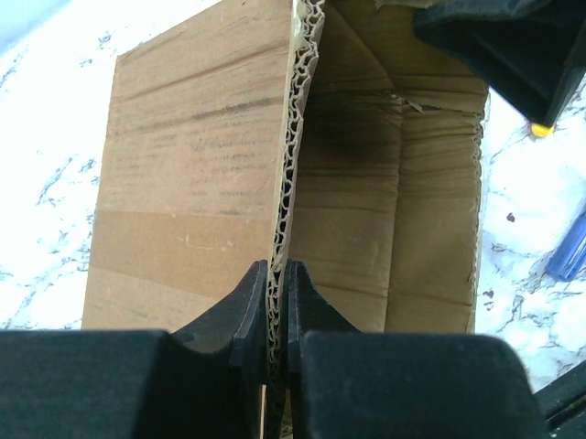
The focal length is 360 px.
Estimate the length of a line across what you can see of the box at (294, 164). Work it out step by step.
Real size ≈ 25.1 cm
Edges: (103, 163), (479, 166)
Size in pixels = sqrt((479 - 103)^2 + (166 - 163)^2) = 376 px
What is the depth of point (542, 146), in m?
0.360
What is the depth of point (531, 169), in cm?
35.8
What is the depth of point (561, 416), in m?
0.320
